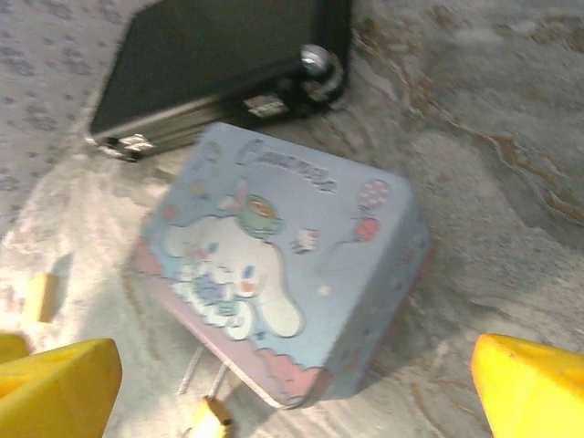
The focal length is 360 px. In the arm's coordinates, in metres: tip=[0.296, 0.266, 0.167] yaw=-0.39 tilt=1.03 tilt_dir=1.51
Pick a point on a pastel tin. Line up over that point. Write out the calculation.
Pastel tin: pixel (283, 248)
Spot straight below the gripper: (418, 385)
Gap right in the image ≈ -0.046 m
Gap up in the image ≈ 0.068 m
Image right, in the arm's axes = (cos(yaw), sin(yaw)) = (cos(-0.39), sin(-0.39)) = (0.925, -0.380)
Image up, in the arm's axes = (-sin(yaw), cos(yaw)) = (0.380, 0.925)
Move = gap right × image right + gap up × image up = -0.046 × (0.925, -0.380) + 0.068 × (0.380, 0.925) = (-0.017, 0.080) m
Target = tip + move = (0.296, 0.266) + (-0.017, 0.080) = (0.279, 0.346) m
Distance to move = √((-0.017)² + 0.080²) = 0.082 m
Lined up already (within 0.02 m)? 0.082 ≥ 0.02, so no
